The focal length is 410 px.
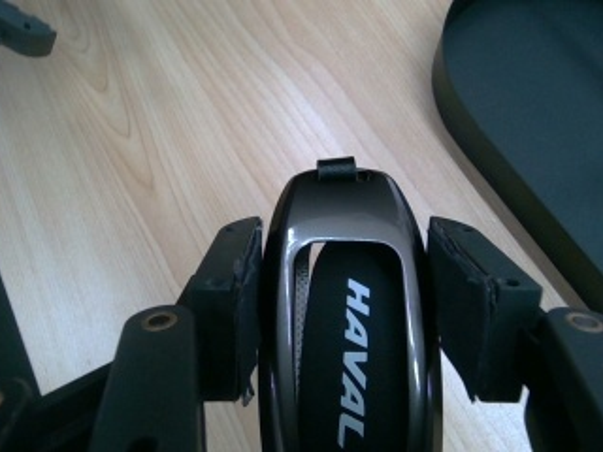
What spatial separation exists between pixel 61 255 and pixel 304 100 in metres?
0.169

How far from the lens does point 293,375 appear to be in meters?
0.084

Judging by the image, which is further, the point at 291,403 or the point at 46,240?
the point at 46,240

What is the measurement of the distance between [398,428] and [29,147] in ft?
0.902

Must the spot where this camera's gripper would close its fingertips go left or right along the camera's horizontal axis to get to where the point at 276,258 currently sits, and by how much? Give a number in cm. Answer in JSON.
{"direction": "left", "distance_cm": 1.7}

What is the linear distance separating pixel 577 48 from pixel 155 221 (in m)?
0.273

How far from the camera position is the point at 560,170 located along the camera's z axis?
0.732 ft

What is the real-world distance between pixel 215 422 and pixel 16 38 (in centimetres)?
20.9

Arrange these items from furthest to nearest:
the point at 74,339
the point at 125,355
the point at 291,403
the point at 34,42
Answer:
the point at 74,339 > the point at 34,42 > the point at 291,403 > the point at 125,355

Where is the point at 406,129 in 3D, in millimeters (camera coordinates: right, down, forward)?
(61, -57, 239)

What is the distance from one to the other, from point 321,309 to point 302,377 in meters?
0.015

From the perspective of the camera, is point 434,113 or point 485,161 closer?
point 485,161

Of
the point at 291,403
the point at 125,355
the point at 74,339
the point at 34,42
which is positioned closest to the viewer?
the point at 125,355

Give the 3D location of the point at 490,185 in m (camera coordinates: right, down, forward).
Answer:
(0.105, -0.022, 0.224)

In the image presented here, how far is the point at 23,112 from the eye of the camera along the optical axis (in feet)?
0.873

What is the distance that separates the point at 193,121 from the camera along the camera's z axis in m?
0.253

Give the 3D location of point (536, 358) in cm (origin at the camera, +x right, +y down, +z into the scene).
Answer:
(4.0, 2.2, 6.8)

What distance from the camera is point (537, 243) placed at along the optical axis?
0.699 ft

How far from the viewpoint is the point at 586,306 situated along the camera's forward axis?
0.203 metres

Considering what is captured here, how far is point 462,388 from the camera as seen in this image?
19.7 cm

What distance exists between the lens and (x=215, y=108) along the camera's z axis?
0.834 feet

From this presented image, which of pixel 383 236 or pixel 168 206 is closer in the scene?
pixel 383 236

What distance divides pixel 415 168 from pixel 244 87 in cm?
11.7

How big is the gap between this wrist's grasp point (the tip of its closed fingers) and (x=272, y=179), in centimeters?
13.3

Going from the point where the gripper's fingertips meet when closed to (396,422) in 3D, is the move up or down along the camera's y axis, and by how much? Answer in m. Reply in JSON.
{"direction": "down", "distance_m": 0.031}

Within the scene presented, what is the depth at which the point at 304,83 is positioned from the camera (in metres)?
0.253

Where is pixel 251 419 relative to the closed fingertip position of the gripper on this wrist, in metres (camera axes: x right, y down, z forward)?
(-0.036, 0.087, 0.090)
